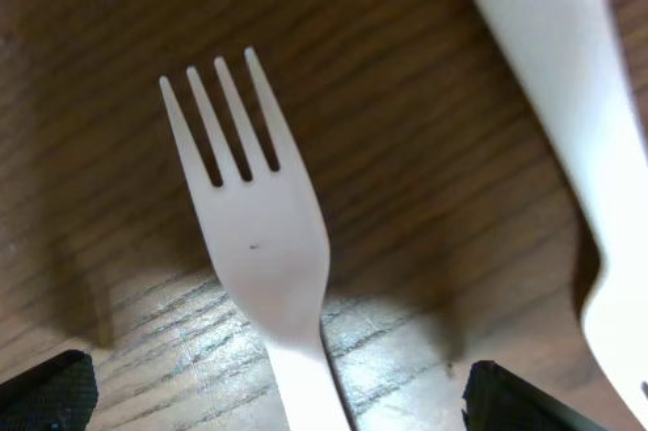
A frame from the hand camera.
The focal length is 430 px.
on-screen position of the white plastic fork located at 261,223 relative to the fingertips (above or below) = Above.
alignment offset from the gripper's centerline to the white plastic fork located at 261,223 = Left by 0.3 cm / up by 3.5 cm.
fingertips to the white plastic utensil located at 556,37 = Right by 5.3 cm / up by 7.2 cm / forward by 1.6 cm.
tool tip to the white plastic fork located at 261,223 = 3.7 cm.
